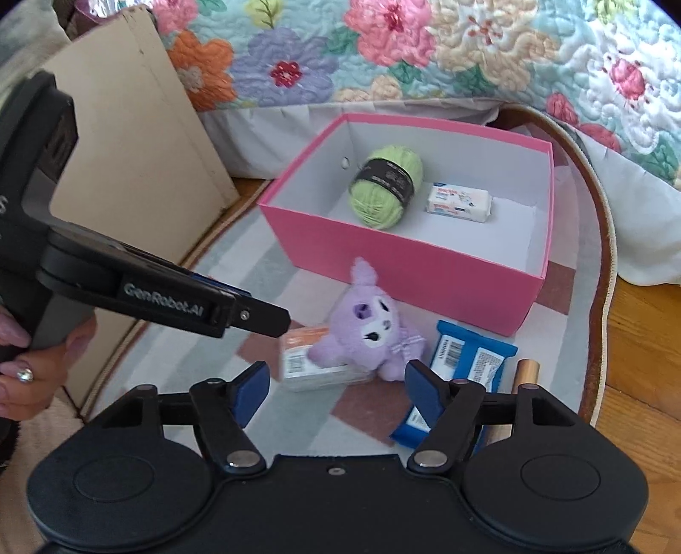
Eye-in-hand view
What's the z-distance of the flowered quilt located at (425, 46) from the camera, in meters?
0.286 meters
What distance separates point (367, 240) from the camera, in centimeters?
27.0 centimeters
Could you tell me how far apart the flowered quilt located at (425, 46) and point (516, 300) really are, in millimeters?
313 millimeters
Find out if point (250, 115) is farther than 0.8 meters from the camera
no
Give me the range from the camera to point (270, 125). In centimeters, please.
44.7 centimeters
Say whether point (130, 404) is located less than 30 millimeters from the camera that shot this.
no
